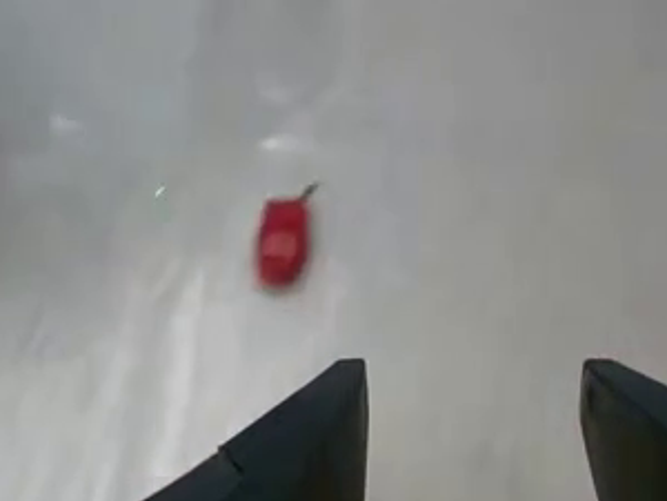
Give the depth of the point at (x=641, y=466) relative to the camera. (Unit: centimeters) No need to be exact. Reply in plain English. In camera coordinates, the point at (x=641, y=466) has a depth of 8 cm.
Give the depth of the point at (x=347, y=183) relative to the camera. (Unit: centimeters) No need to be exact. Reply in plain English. In camera coordinates, the point at (x=347, y=183) has a depth of 34 cm.
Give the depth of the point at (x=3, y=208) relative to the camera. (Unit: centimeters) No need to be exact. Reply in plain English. In camera coordinates, the point at (x=3, y=208) has a depth of 33 cm.
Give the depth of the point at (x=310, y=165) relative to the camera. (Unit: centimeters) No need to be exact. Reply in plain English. In camera coordinates, the point at (x=310, y=165) has a depth of 34 cm.
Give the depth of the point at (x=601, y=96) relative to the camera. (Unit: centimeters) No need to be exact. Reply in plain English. In camera coordinates, the point at (x=601, y=96) has a depth of 36 cm.
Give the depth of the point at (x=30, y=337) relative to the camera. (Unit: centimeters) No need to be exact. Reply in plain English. In camera coordinates, the point at (x=30, y=337) has a depth of 31 cm.
